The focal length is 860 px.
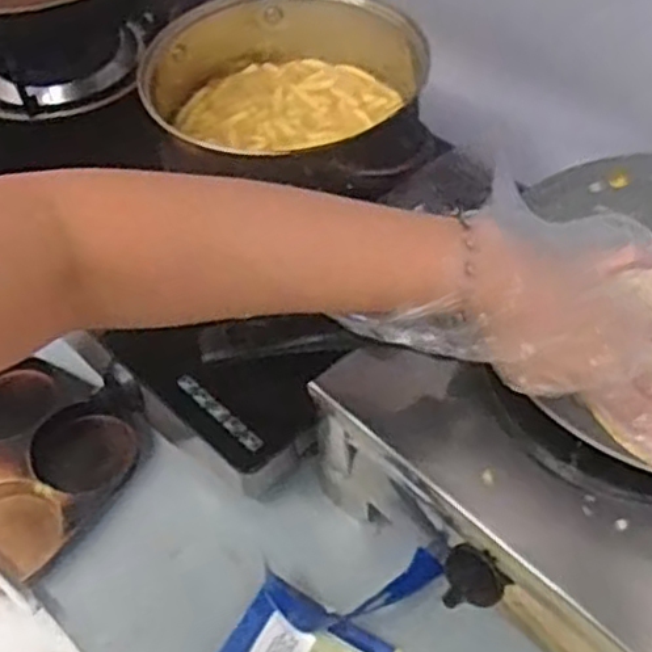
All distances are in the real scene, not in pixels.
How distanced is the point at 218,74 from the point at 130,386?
0.271 metres

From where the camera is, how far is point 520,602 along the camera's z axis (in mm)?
635

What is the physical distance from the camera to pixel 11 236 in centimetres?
31.5

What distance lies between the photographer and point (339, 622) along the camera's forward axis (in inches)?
24.26

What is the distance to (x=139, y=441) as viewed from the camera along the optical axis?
71.3 cm

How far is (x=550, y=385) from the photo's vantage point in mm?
454

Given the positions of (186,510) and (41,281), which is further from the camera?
(186,510)

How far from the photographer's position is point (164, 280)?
1.144ft

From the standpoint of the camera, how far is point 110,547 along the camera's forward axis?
26.10 inches

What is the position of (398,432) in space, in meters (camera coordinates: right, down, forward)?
(0.052, 0.077, 0.616)

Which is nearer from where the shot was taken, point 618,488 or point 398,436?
point 618,488

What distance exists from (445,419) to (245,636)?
0.212m

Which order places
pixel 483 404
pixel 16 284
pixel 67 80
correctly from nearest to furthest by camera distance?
pixel 16 284
pixel 483 404
pixel 67 80

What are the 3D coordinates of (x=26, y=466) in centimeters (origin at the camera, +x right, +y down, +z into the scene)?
(-24.3, 11.5, 69.4)

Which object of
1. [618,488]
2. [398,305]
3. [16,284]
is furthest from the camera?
[618,488]

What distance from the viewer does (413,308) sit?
398mm

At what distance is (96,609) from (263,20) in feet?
1.588

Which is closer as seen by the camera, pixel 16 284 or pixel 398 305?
pixel 16 284

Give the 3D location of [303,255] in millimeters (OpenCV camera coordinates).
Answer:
(-10, -30, 367)

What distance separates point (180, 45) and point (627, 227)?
1.280ft

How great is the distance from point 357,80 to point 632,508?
0.405m

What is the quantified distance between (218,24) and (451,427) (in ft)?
1.220

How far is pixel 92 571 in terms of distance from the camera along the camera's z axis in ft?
2.142
